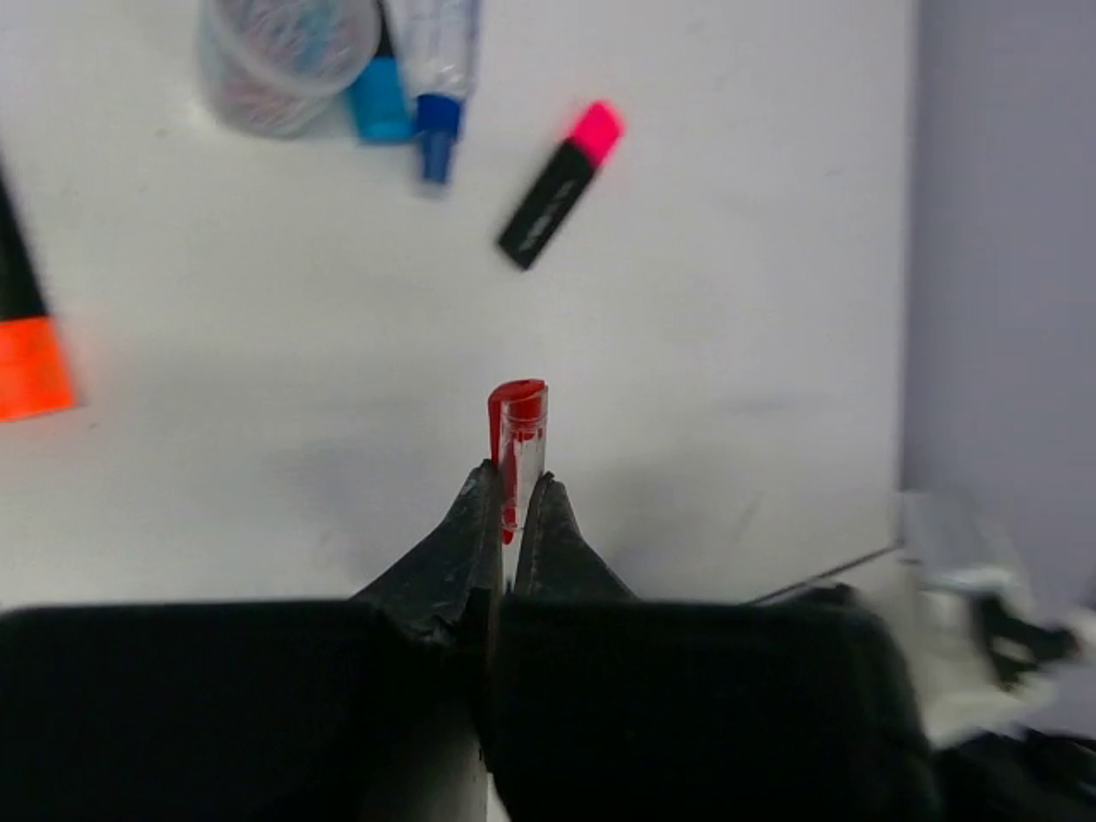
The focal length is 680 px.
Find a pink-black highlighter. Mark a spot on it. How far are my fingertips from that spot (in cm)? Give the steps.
Where the fingertips would meet: at (520, 492), depth ≈ 14.9 cm
Pink-black highlighter: at (584, 153), depth ≈ 36.1 cm
Ahead = object depth − fingertip depth = 36.1 − 14.9 = 21.2 cm
Right of the fingertips ≈ 2.6 cm
Down from the fingertips ≈ -15.9 cm
Total distance = √(ahead² + right² + down²) = √(21.2² + 2.6² + (-15.9)²) = 26.6 cm
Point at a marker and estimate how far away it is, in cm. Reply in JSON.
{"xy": [36, 386], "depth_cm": 22.9}
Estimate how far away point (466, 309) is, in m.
0.343
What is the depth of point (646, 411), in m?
0.426
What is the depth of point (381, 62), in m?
0.292
